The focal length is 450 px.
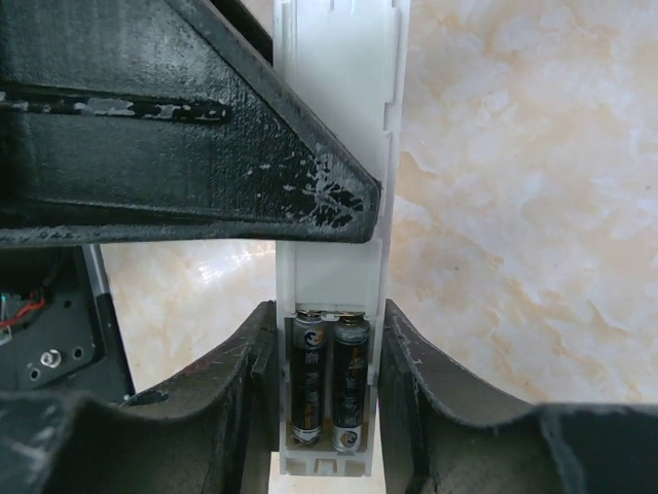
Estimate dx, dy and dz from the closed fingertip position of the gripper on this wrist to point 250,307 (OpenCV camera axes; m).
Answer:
(-0.055, 0.021, 0.166)

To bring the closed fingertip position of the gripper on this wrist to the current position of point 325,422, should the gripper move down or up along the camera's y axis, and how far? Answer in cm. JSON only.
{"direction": "down", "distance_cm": 3.0}

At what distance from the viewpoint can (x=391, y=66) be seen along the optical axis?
96 millimetres

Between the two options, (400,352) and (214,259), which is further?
(214,259)

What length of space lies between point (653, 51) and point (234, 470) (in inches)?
13.66

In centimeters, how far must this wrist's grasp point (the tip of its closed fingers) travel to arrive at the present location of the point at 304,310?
3.1

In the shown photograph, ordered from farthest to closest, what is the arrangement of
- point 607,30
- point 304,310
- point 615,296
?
point 607,30 → point 615,296 → point 304,310

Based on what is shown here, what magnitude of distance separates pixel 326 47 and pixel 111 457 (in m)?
0.084

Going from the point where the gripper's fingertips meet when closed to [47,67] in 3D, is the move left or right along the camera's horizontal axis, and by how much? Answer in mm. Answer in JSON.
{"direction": "left", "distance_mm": 46}

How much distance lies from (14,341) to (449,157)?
0.358 m

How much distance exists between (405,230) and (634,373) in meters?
0.156

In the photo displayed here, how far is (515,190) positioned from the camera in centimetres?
28.3

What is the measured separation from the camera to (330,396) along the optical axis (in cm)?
12.8

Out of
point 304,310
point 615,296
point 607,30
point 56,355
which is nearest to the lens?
point 304,310

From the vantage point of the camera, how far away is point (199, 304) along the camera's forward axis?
0.326m

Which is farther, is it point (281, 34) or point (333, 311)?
point (333, 311)

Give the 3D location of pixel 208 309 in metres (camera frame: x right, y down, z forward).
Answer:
(-0.087, 0.045, 0.323)

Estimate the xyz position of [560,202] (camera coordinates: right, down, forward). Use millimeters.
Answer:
(146, -28, 274)

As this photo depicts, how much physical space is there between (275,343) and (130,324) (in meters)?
0.264

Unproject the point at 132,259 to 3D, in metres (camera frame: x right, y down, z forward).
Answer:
(-0.154, 0.010, 0.351)

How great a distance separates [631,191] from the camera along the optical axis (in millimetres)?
264

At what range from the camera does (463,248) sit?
28.4cm

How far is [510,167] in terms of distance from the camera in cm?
28.7

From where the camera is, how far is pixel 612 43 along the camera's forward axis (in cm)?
28.8

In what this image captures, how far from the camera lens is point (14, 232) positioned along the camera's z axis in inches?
3.04

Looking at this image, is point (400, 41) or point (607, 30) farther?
point (607, 30)

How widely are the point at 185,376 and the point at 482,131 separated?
27.0cm
